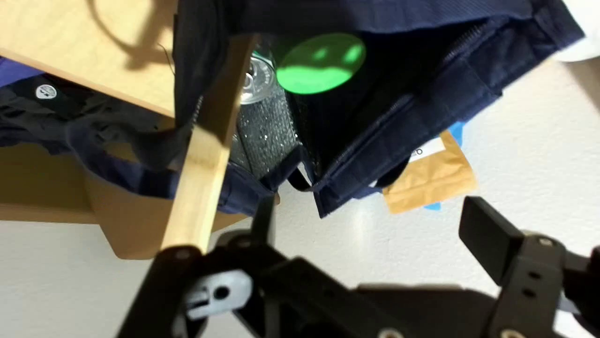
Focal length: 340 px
Which sits further from the lens, the surface at (153, 40) or the bag at pixel (403, 131)? The surface at (153, 40)
Camera-to-surface at (19, 115) range? Measure in millimetres. 796 millimeters
The surface at (554, 236) or the surface at (106, 50): which one is nearer the camera? The surface at (106, 50)
How much distance separates the camera from the surface at (67, 269)? Measure in millimetres. 1086 millimeters
How much is the distance from the bag at pixel (403, 131) to the surface at (103, 280)? Measure in millimetres. 1253 millimeters
I'd like the distance from the camera to the surface at (103, 280). Measure in millimetres. 1161 millimeters
Can you estimate how far the surface at (106, 50) is from the surface at (480, 286)? Measure in millimetres. 832 millimeters
What's the distance to the surface at (480, 286) from the camera position? Measure in millimetres. 771 millimeters
